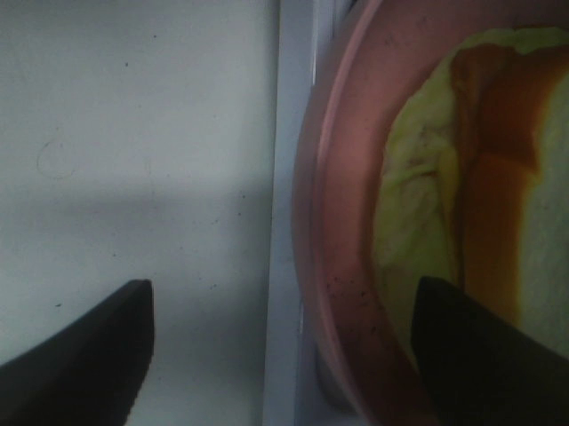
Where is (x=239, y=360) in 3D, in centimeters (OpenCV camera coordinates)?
(-2.2, 8.0, 21.6)

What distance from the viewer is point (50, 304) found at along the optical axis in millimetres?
176

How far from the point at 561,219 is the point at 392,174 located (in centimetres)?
5.4

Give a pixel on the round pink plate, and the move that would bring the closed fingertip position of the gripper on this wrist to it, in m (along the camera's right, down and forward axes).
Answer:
[342, 222], offset (0.020, -0.022, 0.030)

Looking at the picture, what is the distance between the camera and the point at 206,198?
0.199 m

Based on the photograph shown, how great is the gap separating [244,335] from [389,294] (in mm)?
88

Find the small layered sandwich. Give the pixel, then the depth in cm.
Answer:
(470, 177), 15.5 cm

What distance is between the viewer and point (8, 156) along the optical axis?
163 millimetres

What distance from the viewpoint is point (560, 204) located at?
142mm

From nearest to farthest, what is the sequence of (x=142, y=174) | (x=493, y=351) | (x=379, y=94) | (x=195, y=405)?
(x=493, y=351) < (x=379, y=94) < (x=142, y=174) < (x=195, y=405)

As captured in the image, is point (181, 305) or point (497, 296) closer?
point (497, 296)

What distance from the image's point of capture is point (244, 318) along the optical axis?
21.5cm

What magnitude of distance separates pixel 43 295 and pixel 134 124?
0.249 ft

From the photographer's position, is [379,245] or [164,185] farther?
[164,185]

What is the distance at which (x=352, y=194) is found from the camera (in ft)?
0.499

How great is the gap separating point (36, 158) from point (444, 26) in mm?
156

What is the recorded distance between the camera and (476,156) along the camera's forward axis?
0.155m

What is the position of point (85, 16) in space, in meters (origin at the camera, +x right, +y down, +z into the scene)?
(-0.074, -0.067, 0.168)

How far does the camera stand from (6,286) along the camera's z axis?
0.168 metres
